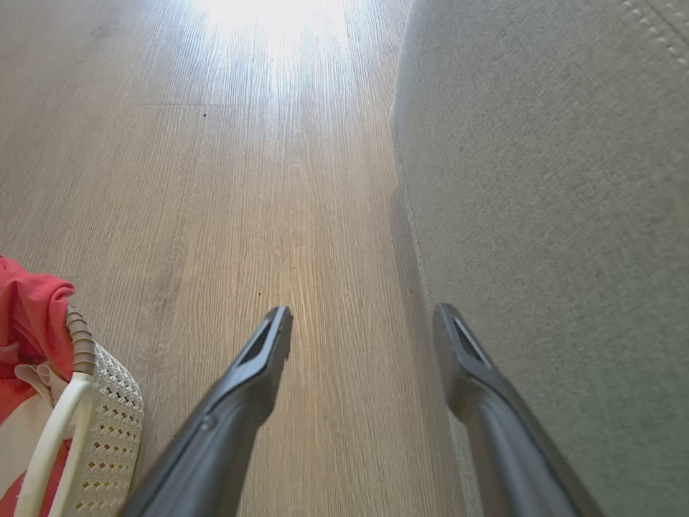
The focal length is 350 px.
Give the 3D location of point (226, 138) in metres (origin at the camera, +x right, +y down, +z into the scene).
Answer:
(-0.176, -0.178, 0.536)

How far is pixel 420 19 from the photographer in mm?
289

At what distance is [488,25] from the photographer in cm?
19.3

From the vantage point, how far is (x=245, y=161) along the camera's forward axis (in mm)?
515

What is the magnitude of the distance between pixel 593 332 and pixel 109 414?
0.30 m

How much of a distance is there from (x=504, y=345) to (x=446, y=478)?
220 millimetres

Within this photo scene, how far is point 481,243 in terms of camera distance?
20.4cm

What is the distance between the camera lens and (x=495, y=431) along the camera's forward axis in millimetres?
68

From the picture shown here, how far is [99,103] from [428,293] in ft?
1.97

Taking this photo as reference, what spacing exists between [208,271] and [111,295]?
10.7 centimetres

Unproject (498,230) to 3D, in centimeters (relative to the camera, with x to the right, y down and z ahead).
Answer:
(8.2, -1.5, 18.7)

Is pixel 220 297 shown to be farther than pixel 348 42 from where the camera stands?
No

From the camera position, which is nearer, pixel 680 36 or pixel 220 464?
pixel 220 464

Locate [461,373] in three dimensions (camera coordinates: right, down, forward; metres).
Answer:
(0.027, 0.027, 0.082)

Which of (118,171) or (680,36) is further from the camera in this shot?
(118,171)

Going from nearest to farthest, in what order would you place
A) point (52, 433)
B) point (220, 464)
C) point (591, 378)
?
point (220, 464), point (591, 378), point (52, 433)

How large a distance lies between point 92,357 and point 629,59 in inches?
12.70

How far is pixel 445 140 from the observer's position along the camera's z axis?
0.813 feet

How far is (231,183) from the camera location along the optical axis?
49.4 centimetres

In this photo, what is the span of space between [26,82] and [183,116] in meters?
0.29

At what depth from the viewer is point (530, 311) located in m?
0.16

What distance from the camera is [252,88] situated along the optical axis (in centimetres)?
59.8

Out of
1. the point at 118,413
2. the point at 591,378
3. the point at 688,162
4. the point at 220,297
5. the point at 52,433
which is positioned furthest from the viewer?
the point at 220,297
